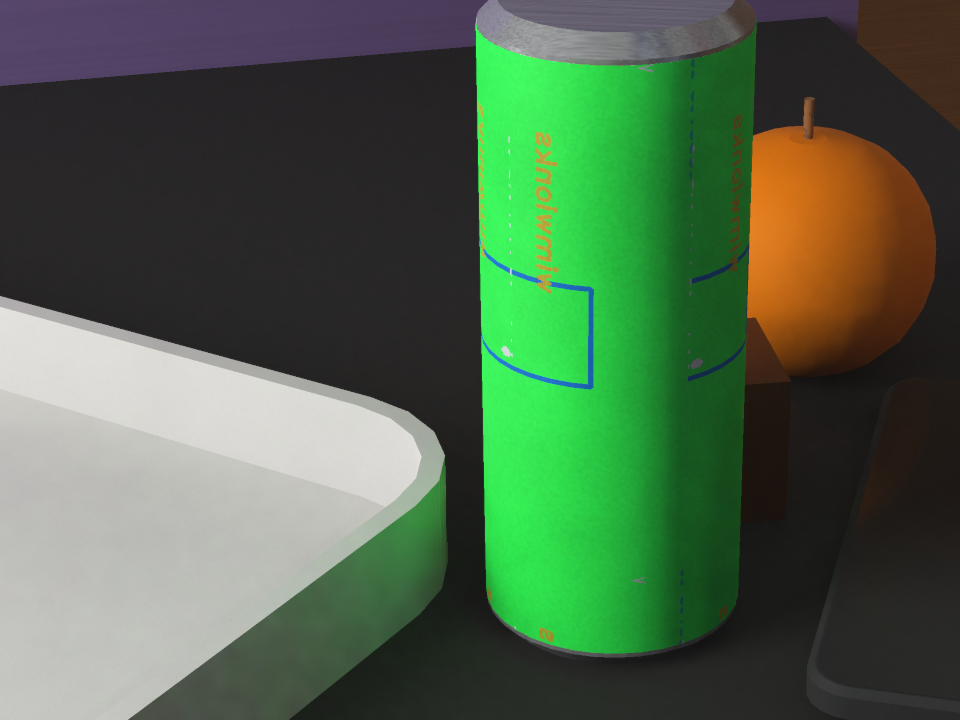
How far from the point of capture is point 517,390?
1.564ft

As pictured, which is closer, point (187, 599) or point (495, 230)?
point (495, 230)

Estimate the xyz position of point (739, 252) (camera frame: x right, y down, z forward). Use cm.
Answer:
(5.0, -2.1, 47.0)

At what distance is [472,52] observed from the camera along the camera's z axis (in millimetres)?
859

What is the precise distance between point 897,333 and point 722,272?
14.5cm

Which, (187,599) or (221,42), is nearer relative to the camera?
(187,599)

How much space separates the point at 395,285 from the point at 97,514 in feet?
0.486

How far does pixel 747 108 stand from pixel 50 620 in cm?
18.1

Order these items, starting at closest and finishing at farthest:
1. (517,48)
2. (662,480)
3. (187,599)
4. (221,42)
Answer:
(517,48), (662,480), (187,599), (221,42)

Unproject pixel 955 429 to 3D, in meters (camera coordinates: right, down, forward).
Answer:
(0.111, 0.016, 0.572)

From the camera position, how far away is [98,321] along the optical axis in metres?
0.656

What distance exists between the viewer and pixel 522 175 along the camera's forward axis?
45.6 cm

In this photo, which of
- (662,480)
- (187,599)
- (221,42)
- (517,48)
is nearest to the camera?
(517,48)

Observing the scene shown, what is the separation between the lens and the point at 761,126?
2.577 ft

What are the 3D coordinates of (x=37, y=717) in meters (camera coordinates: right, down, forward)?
(-0.087, 0.070, 0.479)

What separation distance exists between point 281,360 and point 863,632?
0.198m

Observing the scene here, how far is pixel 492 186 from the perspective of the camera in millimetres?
465

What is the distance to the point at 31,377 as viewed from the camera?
60.5cm

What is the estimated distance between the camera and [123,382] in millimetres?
587

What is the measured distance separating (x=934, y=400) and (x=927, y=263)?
0.035 m

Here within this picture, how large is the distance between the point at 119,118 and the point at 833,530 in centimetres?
34.4

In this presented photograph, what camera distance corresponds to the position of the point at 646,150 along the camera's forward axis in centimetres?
44.7
